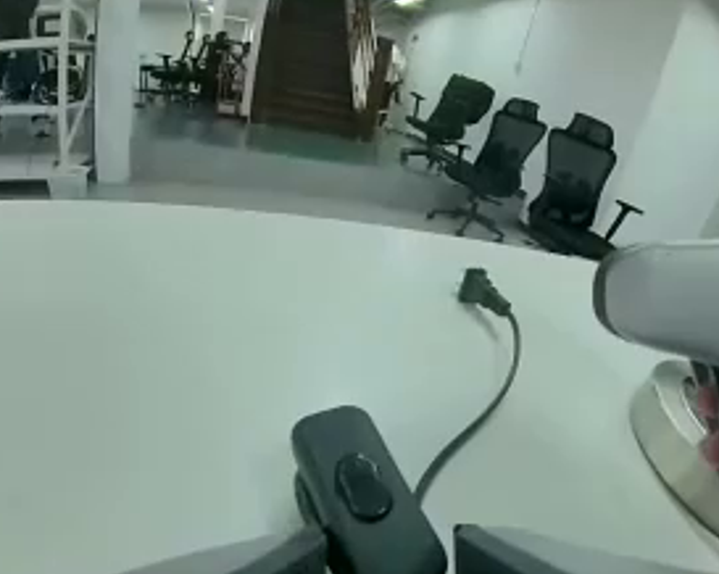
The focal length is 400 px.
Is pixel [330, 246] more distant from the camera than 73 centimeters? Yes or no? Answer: No.
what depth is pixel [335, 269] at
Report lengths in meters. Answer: It's about 0.301 meters away.
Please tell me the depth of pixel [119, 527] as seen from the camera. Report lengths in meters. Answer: Estimated at 0.112 meters.
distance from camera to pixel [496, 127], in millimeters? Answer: Roughly 3026 millimeters.
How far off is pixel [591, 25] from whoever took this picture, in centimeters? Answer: Depth: 282.5 centimeters.
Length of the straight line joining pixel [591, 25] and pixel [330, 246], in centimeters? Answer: That's roughly 388.7 centimeters.
